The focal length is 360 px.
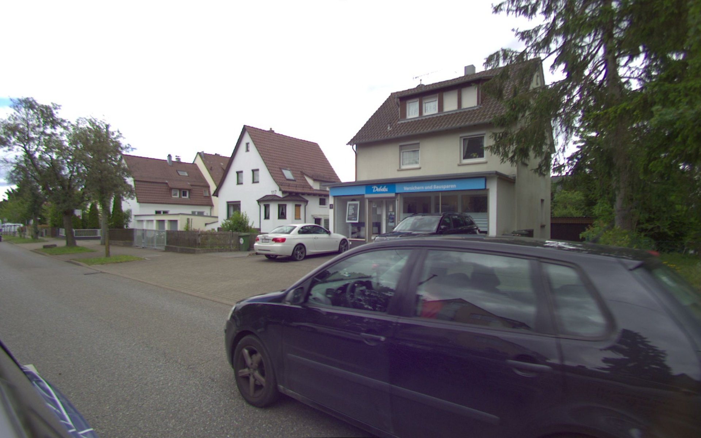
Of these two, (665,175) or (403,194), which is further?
(403,194)

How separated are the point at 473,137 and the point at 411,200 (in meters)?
4.65

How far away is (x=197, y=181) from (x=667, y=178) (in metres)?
51.3

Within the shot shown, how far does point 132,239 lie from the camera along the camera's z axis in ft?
79.8

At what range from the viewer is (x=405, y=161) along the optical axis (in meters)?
19.0

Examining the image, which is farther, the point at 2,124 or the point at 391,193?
the point at 2,124

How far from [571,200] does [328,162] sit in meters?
25.0

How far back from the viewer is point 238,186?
105 feet

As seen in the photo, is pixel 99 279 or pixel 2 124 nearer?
pixel 99 279

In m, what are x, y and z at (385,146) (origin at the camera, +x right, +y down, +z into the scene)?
(2.15, -3.70, 19.39)

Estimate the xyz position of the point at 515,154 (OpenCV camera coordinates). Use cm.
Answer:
(619, -223, 1325)

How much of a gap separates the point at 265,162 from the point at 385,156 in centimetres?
1361

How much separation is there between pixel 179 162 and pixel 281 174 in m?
29.1

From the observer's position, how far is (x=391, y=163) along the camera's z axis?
19.1m

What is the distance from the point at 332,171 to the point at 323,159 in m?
1.49

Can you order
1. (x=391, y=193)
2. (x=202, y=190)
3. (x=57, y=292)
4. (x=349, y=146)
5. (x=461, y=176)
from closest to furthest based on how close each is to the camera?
(x=57, y=292) < (x=461, y=176) < (x=391, y=193) < (x=349, y=146) < (x=202, y=190)

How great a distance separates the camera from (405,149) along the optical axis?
61.7 feet

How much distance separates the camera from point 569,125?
1081 centimetres

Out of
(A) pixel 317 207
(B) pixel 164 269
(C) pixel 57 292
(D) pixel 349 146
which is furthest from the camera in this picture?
(A) pixel 317 207

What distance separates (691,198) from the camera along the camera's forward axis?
403 inches

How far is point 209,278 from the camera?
10466 mm

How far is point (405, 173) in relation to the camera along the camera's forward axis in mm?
18653

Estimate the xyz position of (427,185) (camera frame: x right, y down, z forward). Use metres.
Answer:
(3.41, -1.28, 15.06)
